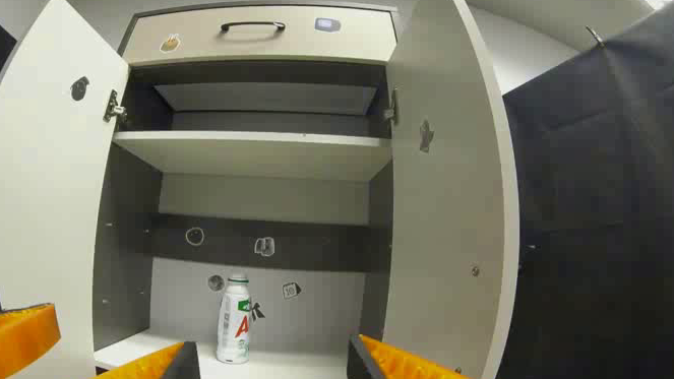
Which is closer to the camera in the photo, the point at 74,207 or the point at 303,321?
the point at 74,207

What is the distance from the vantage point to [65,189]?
0.328 metres

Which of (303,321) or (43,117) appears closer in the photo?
(43,117)

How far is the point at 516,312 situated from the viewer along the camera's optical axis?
0.998 m

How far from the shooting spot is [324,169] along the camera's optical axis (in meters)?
0.642

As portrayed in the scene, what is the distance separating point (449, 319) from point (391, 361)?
16.9 cm

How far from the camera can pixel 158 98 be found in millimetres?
611

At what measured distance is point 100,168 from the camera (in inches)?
16.22

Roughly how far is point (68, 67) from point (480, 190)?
51.6cm

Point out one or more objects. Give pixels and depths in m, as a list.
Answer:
- bottle [234,320]: 0.503 m

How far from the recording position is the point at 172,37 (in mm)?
485

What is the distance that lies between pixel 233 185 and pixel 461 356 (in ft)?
1.982

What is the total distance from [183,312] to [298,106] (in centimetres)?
59.6

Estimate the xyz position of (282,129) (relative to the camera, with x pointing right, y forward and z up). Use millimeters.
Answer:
(-128, 756, 163)

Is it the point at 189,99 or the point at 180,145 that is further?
the point at 189,99

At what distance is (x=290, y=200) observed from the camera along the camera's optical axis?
0.703 metres

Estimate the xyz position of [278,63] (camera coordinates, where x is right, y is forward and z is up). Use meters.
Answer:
(-0.093, 0.518, 0.249)

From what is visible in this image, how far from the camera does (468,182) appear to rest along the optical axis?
266 mm
